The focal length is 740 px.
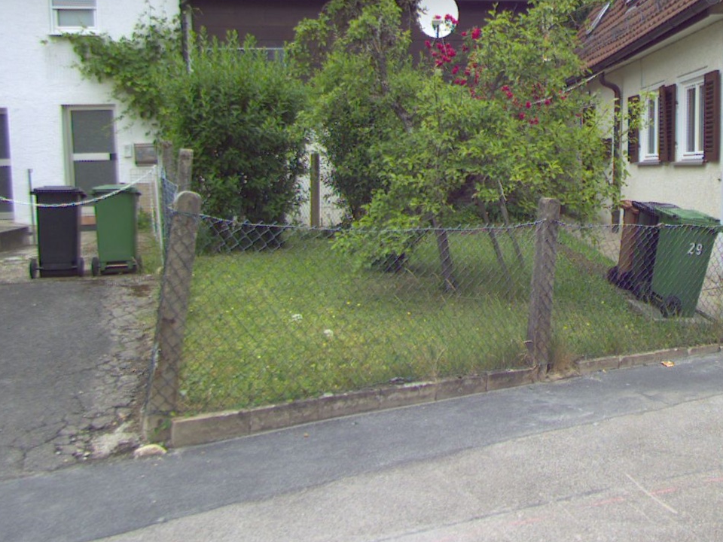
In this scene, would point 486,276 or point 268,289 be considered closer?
point 268,289

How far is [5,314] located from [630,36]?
8.28 metres

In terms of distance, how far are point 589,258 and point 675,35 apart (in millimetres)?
3374

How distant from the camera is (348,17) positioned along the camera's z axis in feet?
21.4

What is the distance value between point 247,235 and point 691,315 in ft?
19.0

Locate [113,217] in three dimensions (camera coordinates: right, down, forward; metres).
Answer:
(-2.57, -0.56, 8.32)

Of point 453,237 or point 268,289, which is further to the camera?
point 453,237

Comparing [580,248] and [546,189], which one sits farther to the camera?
[580,248]

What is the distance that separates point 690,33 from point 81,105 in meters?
11.2

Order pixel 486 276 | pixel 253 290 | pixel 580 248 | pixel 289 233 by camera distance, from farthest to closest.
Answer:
1. pixel 289 233
2. pixel 580 248
3. pixel 486 276
4. pixel 253 290

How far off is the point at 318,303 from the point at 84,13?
10.8 metres

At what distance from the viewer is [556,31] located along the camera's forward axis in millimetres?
6195

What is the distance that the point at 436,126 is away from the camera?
5.98 m

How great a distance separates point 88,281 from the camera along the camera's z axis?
23.8ft

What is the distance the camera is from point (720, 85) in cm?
789

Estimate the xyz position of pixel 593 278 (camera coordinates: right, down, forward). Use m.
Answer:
(2.46, 0.09, 7.64)

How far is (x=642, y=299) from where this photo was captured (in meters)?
6.30

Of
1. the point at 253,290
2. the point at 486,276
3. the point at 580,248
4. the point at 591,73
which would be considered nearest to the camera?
the point at 253,290

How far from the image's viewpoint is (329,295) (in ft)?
21.5

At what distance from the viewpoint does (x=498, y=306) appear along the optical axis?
20.3ft

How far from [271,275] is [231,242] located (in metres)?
2.48

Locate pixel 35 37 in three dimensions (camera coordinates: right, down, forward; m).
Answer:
(-5.96, -4.19, 14.55)

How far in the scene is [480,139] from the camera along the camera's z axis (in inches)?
240
